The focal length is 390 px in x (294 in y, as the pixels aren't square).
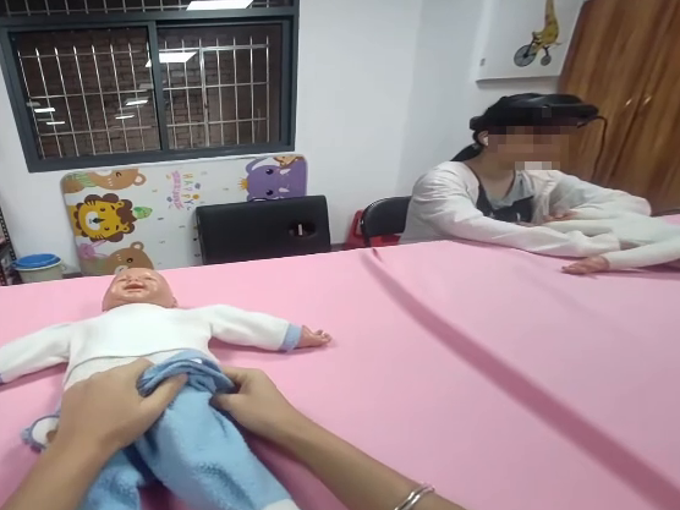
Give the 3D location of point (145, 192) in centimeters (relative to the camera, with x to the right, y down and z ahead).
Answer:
(-105.2, -49.4, 208.1)

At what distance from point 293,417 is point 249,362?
0.18m

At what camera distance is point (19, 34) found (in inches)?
60.81

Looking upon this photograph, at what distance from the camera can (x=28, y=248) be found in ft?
6.25

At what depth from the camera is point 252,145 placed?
8.521 ft

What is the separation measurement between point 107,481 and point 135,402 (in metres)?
0.07

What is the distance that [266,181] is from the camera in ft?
8.51

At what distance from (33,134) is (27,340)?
6.805ft

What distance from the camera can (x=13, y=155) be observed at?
66.75 inches

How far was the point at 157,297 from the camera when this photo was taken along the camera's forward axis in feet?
1.67

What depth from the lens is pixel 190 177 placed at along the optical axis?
7.320 feet

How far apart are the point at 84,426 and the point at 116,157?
2.10 meters

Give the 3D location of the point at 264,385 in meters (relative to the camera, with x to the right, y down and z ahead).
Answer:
(-0.064, 0.161, 0.371)

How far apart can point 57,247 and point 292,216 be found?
1527mm

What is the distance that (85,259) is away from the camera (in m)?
2.09

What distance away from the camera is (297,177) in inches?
109.23

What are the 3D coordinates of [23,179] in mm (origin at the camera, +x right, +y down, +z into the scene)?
(-1678, -584, 1732)
